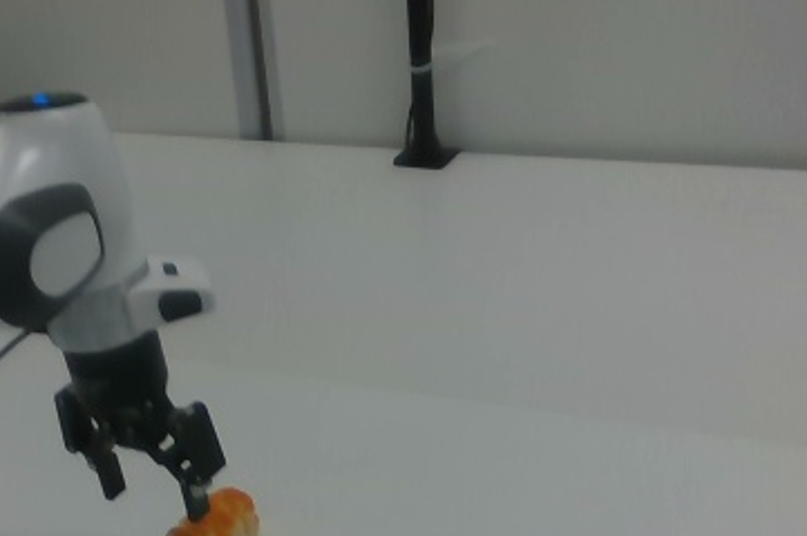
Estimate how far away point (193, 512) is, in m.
1.072
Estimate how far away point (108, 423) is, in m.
1.063
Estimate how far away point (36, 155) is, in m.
0.904
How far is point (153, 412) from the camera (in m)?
1.036
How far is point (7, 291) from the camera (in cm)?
87.7
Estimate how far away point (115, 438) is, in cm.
108.1
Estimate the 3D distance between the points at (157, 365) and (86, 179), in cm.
16.4
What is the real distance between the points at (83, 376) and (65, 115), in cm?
20.0
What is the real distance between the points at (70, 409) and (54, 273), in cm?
22.1
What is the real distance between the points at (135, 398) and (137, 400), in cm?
0.3
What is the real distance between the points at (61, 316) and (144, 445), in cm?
12.9
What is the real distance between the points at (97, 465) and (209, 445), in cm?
12.5
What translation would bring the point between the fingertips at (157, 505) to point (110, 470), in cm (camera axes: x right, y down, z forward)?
-4.0, -2.9, 1.3
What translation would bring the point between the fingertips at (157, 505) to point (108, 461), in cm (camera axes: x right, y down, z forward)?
-4.1, -3.7, 0.9
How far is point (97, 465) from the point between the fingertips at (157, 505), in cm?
6.0
